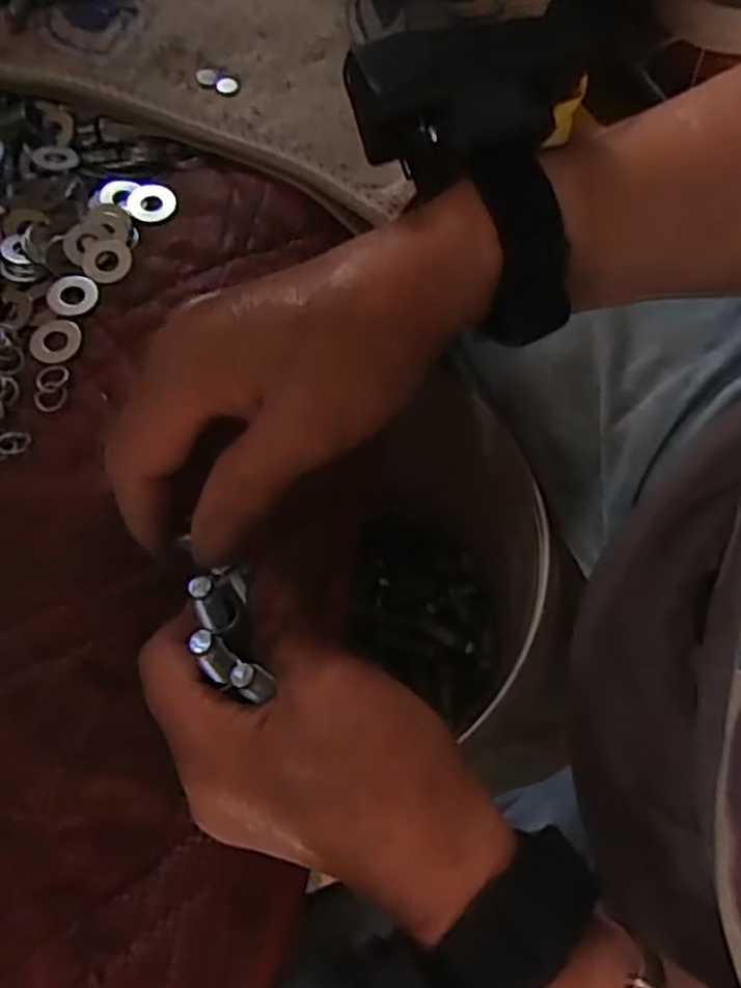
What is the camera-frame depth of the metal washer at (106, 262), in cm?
33.8
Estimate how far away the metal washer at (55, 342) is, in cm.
32.2
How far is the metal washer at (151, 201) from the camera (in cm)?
35.2
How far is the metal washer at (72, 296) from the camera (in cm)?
33.3
